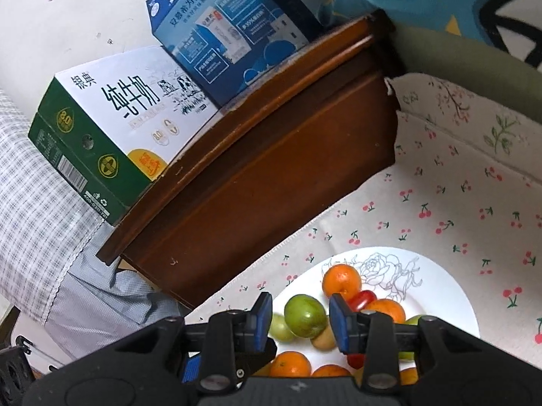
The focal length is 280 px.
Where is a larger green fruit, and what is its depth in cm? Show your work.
Position in the image: (305, 312)
Edge pixels: (291, 330), (319, 302)
Span in pixels = √((319 − 291)² + (330 − 302)²) = 40 px
Real span ≈ 2.8 cm
Distance = focal length × real span / span in pixels = 280 × 2.8 / 40 = 19.6 cm
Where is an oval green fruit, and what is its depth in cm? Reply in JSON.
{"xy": [279, 331], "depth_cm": 23.1}
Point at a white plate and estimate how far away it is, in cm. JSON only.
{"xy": [399, 275], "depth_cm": 21.1}
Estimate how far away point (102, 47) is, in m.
0.481
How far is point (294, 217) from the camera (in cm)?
35.8
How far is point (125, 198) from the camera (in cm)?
30.2
